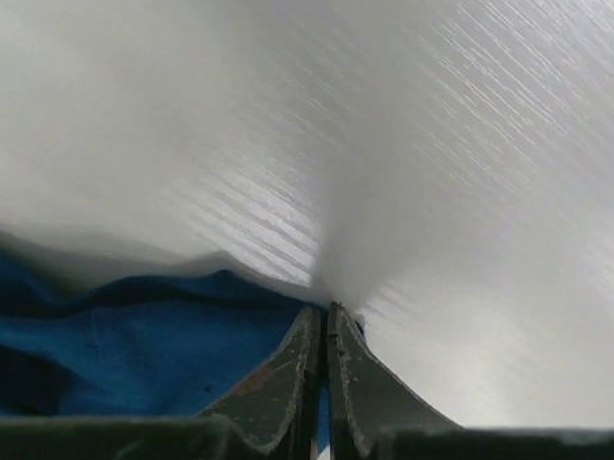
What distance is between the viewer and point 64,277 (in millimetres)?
161

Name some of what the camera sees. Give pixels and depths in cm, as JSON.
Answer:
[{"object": "navy cloth", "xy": [107, 350], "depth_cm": 15.6}]

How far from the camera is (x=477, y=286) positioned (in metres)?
0.14

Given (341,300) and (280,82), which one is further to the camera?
(341,300)

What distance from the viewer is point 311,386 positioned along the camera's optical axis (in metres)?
0.09

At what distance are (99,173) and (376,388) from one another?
92 millimetres

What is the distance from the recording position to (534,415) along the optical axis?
16.1 cm

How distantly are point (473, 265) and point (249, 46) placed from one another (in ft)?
0.25

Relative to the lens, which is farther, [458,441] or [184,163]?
[184,163]

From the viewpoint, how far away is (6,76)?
12.8 cm

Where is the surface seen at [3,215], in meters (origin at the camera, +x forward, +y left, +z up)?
(0.152, 0.084, 0.004)

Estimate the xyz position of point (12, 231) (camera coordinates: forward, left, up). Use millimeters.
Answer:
(155, 83, 0)

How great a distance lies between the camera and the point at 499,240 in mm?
130

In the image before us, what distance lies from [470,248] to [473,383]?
0.05 meters

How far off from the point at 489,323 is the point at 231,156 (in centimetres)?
8.3

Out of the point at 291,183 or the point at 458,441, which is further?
the point at 291,183

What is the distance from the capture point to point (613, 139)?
11.1 centimetres

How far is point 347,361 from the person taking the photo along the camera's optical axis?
101 mm
